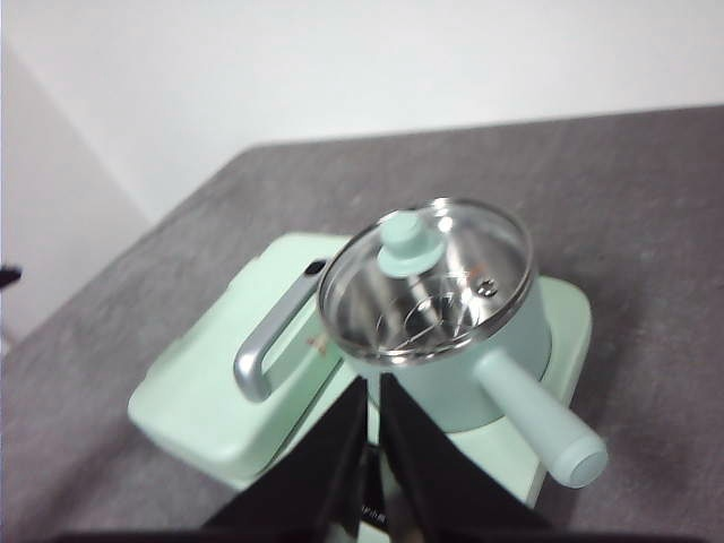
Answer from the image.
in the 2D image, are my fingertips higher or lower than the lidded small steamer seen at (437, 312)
lower

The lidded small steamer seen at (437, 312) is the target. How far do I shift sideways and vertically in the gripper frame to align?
right: 4.6 cm, down: 8.4 cm

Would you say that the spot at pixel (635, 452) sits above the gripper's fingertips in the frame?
no

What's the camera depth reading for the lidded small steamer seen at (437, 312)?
35.4 cm

